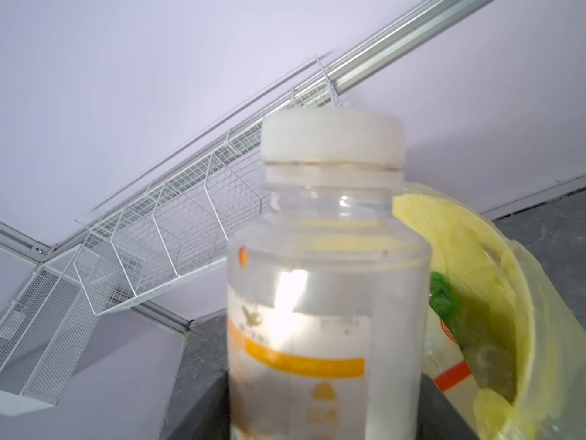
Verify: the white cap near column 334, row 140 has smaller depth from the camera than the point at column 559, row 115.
yes
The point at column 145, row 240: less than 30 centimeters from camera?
no
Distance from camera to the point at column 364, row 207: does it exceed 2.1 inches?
yes
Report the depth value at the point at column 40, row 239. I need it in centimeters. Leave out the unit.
71.7
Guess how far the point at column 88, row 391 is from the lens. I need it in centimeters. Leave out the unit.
72.0
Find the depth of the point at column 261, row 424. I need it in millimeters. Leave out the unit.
69
